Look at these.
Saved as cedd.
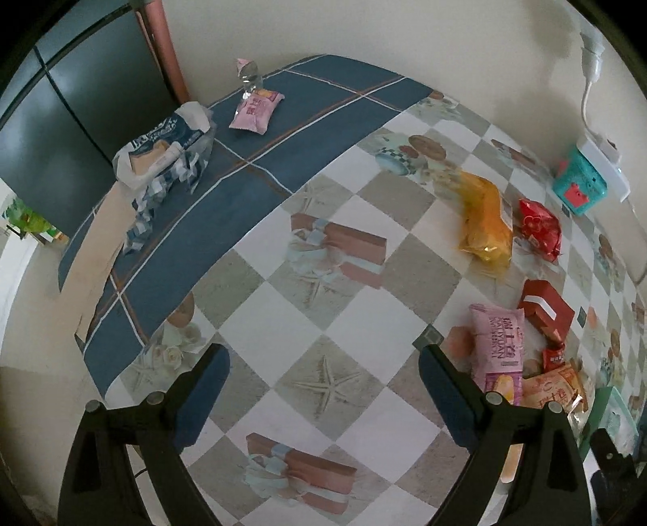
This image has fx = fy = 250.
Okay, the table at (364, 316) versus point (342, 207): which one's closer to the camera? table at (364, 316)
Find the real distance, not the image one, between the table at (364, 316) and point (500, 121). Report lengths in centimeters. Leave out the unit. 42
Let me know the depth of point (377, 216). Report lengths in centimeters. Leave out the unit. 23
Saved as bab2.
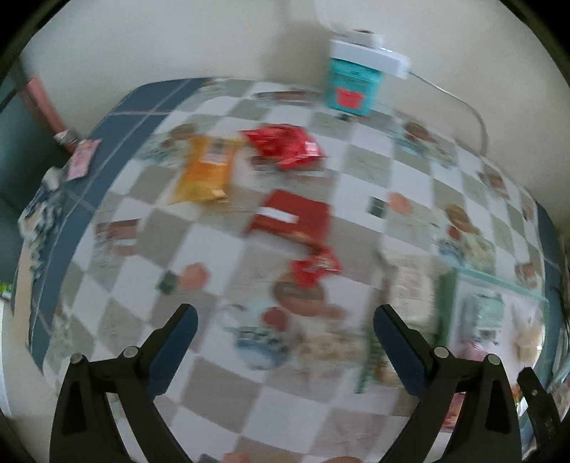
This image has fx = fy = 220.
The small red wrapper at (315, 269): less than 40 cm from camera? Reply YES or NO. YES
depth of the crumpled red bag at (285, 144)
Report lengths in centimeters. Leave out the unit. 22
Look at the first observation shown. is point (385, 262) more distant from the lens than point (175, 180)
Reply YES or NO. NO
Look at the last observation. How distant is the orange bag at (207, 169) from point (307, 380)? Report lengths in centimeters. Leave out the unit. 22
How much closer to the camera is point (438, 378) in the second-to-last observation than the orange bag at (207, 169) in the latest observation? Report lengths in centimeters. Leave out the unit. 12
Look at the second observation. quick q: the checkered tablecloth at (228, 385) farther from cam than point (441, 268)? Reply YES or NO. NO
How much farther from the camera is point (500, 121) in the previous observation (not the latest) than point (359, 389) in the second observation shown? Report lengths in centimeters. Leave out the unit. 12
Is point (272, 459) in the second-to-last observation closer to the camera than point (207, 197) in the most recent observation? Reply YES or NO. YES
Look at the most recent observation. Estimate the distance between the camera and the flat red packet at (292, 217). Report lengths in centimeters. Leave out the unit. 20
